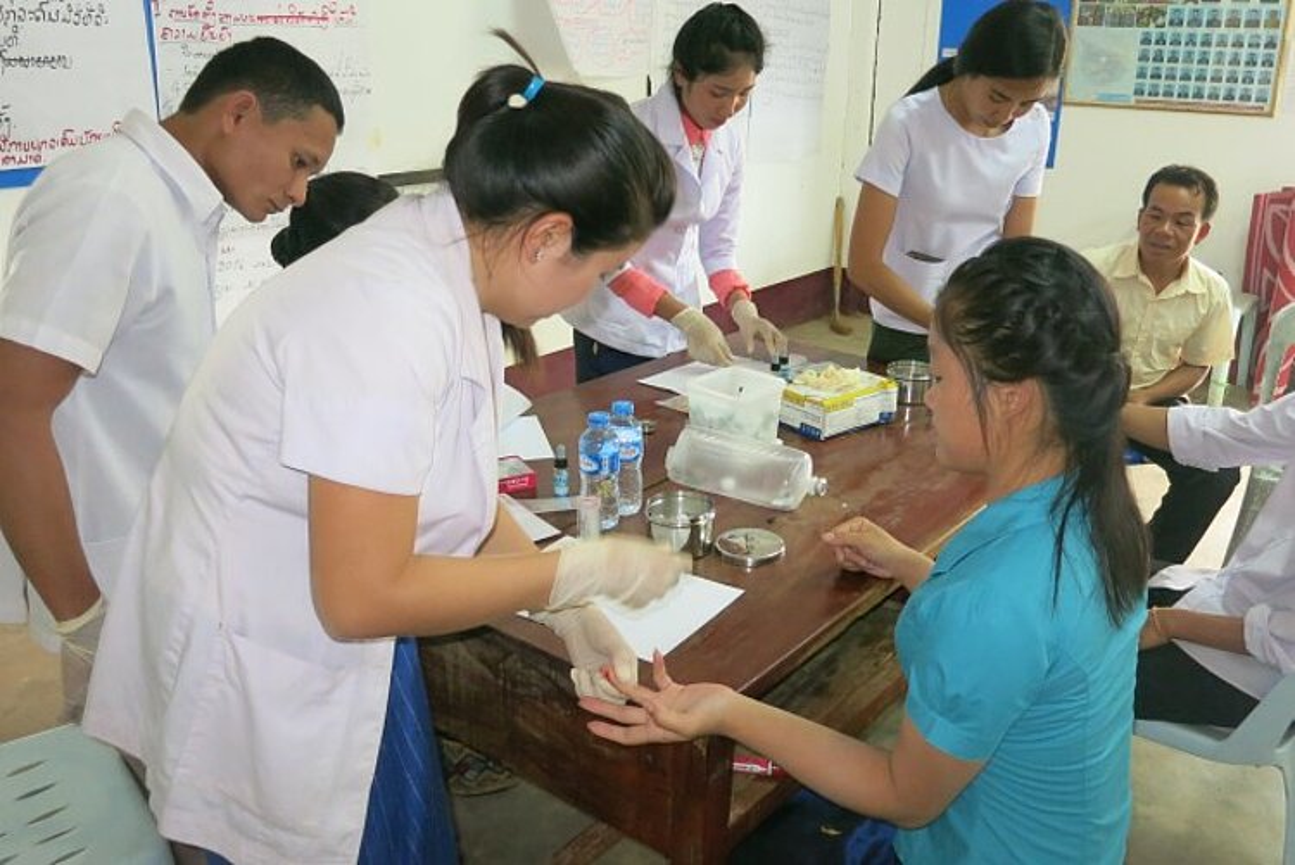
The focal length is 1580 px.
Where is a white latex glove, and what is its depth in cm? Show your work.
Pixel: (615, 572)
Opposite edges: (553, 579), (691, 563)
Size in the image = sqrt((691 - 553)^2 + (579 - 563)^2) = 139 px
True size ≈ 19.0 cm
Depth = focal length * true size / size in the image = 1580 * 19.0 / 139 = 216.0 cm
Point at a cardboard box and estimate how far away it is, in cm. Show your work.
Pixel: (838, 406)
Opposite edges: (779, 415), (898, 397)
Size in the image = sqrt((898 - 779)^2 + (415 - 397)^2) = 120 px
True size ≈ 22.7 cm
Depth = focal length * true size / size in the image = 1580 * 22.7 / 120 = 298.9 cm
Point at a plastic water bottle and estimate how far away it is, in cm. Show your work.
Pixel: (743, 468)
Opposite edges: (667, 453), (826, 487)
Size in the image = sqrt((826 - 667)^2 + (487 - 453)^2) = 163 px
True size ≈ 28.2 cm
Depth = focal length * true size / size in the image = 1580 * 28.2 / 163 = 273.3 cm
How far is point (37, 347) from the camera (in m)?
2.272
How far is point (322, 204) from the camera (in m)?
2.630
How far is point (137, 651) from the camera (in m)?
2.128
